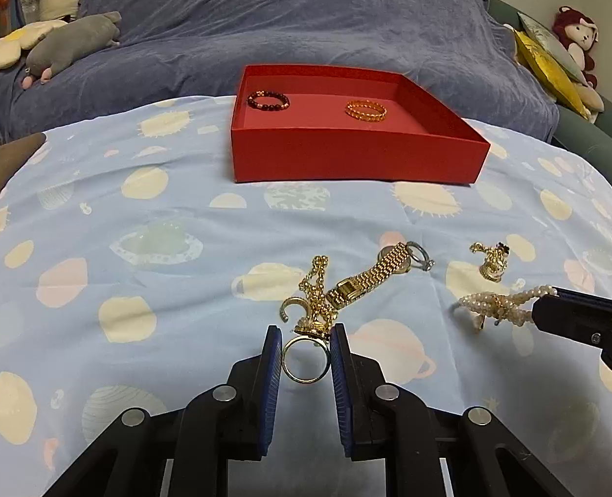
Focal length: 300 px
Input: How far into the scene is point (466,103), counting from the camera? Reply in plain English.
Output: Around 806 mm.
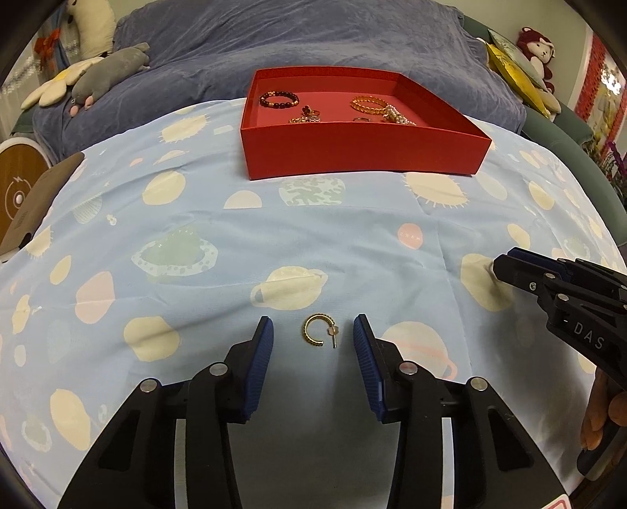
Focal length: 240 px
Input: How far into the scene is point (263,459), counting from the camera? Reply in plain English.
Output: Around 86 mm.
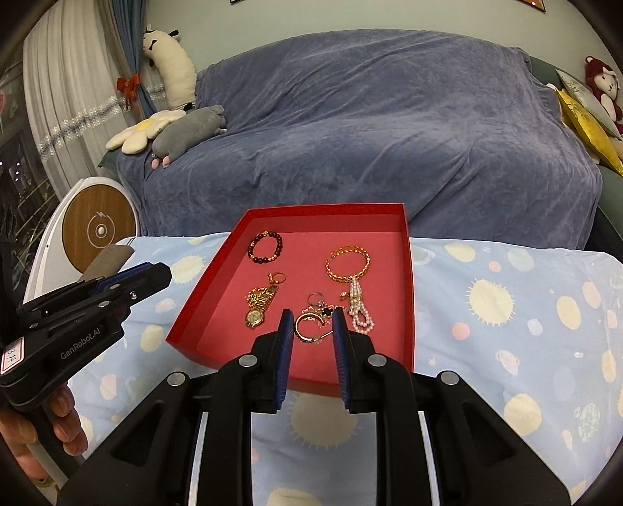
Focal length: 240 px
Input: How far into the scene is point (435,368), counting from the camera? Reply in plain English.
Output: Around 187 mm.
